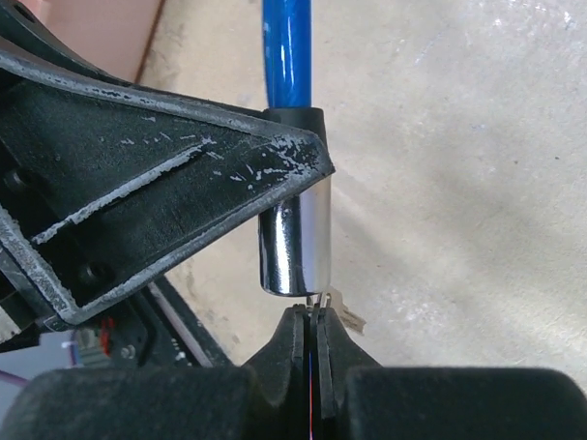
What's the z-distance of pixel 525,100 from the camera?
About 19.9 centimetres.
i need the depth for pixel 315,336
About 11.2 centimetres.
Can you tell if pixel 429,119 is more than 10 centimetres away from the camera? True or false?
True.
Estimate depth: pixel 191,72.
About 38.5 centimetres.
